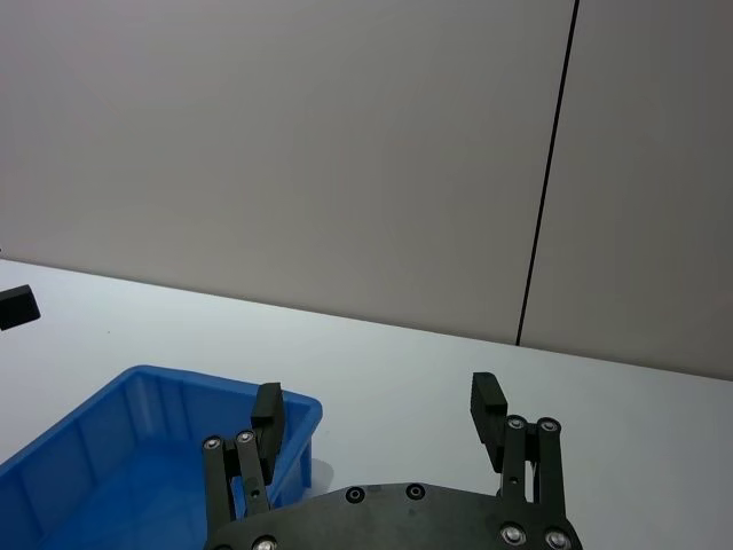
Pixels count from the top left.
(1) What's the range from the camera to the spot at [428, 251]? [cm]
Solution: 56.5 cm from the camera.
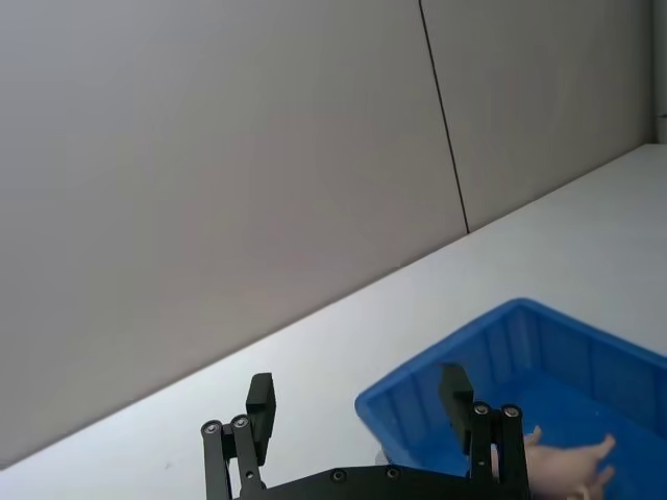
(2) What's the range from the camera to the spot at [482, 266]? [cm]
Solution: 55.9 cm from the camera.
